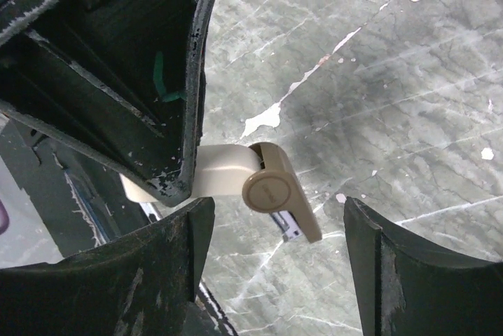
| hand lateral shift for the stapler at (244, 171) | left 0.015m |
